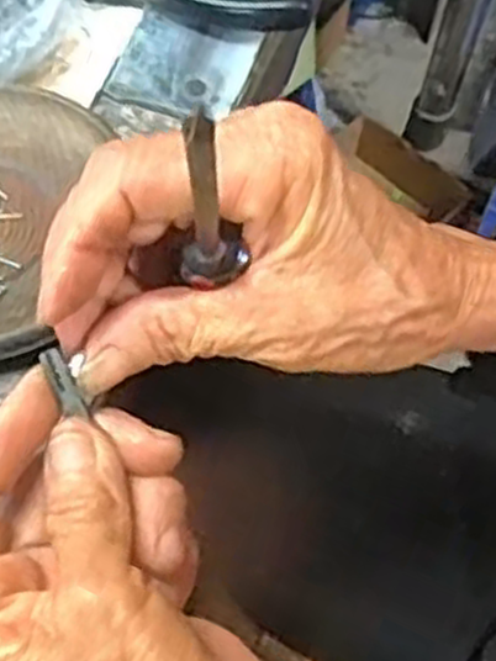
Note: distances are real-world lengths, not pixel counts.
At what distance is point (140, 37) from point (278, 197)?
18.7cm

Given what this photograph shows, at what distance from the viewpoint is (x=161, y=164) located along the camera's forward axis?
224 millimetres

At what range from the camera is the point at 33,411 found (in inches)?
9.60

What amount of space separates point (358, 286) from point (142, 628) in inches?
3.83

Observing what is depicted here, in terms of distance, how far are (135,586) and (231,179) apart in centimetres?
9.6

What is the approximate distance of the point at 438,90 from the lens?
1.04 meters

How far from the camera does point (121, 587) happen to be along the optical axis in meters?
0.21

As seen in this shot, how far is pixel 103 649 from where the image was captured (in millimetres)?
208

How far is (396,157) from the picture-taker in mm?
1131

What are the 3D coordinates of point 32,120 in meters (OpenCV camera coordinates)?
(-0.081, -0.079, 0.363)

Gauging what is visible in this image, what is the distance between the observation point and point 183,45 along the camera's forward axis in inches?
15.38

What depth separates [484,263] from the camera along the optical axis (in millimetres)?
271

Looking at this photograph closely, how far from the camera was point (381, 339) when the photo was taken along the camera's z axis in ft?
0.83

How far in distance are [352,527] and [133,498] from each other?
0.18 metres

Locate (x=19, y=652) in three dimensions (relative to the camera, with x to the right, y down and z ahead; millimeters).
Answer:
(-52, 74, 215)

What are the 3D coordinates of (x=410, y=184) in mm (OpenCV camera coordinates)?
(183, -167, 1161)
